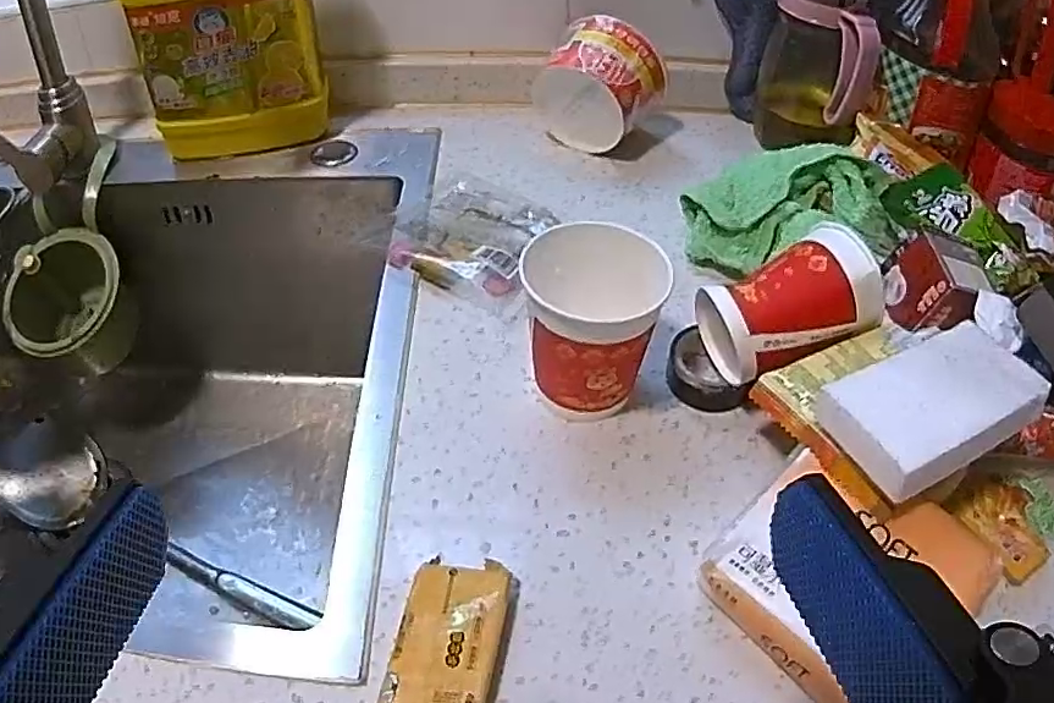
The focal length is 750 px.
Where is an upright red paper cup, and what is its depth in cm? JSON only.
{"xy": [595, 318], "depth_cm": 32.2}
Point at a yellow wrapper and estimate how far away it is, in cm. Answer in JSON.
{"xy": [442, 657], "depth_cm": 27.1}
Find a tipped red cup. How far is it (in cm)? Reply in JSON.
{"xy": [790, 300], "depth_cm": 33.5}
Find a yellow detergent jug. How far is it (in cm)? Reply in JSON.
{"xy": [222, 12], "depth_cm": 49.8}
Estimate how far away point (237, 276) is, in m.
0.626
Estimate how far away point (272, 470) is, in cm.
63.0
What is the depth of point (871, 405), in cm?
27.0
